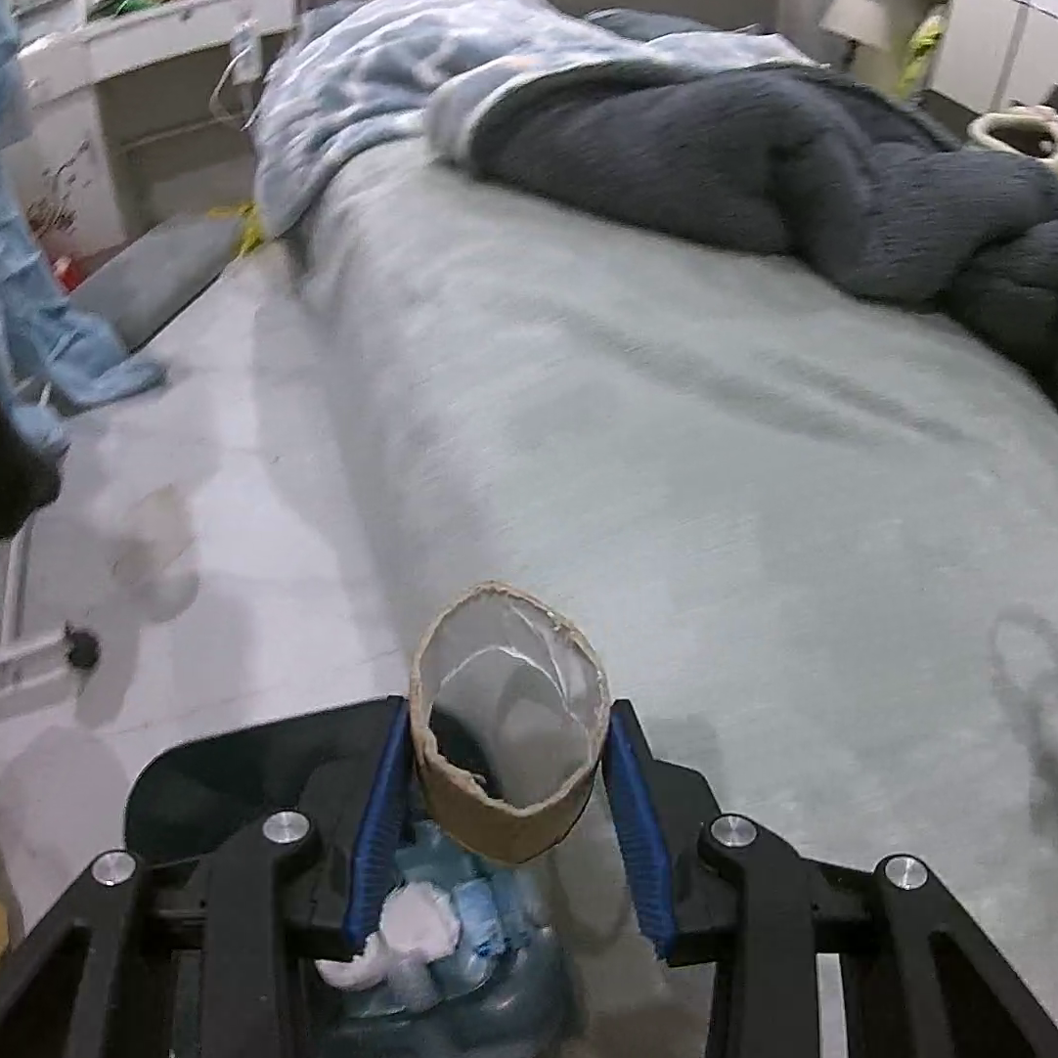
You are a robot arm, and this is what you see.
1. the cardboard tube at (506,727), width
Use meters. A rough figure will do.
Approximately 0.04 m.
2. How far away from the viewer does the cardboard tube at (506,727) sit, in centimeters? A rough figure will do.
Depth: 11 cm.
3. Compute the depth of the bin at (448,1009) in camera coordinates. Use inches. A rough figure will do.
The bin at (448,1009) sits about 17 in away.
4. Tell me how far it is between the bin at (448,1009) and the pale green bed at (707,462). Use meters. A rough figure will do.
It's about 0.50 m.
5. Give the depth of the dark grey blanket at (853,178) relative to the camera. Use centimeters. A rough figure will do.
29 cm, roughly.
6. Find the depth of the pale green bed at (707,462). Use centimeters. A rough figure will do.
I'd estimate 23 cm.
